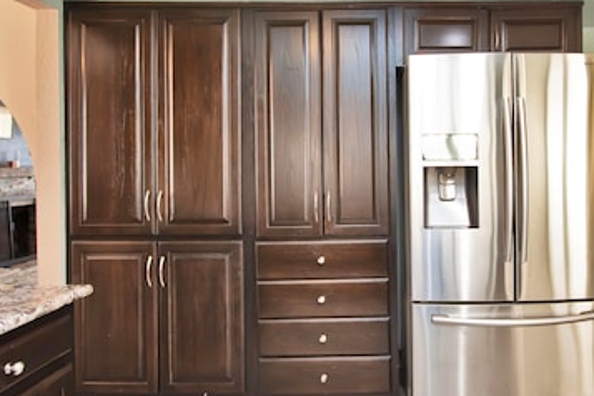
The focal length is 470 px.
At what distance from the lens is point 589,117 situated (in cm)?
192

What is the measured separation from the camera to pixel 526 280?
78.9 inches

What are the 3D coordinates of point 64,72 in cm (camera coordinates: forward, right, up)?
(272, -120, 68)

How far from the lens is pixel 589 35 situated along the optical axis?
269 centimetres

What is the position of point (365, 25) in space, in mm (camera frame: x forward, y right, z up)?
(2476, 374, 933)

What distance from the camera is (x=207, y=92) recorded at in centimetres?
262

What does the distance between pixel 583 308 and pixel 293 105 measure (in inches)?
68.3

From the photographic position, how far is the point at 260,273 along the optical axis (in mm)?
2627

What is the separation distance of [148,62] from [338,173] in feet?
3.85

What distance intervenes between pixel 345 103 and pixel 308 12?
1.75 feet

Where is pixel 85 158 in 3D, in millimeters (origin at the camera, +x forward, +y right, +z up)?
(2736, -1092, 219)

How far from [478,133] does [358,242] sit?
0.88m

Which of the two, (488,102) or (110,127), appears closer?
(488,102)

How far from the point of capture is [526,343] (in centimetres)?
202

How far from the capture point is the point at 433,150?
6.75 ft

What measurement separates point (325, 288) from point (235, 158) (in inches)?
33.2

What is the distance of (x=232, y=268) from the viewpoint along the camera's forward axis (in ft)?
8.69

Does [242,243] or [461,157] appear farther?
[242,243]

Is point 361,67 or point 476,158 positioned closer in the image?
point 476,158

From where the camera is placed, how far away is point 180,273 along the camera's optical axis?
2696mm

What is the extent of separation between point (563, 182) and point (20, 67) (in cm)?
284
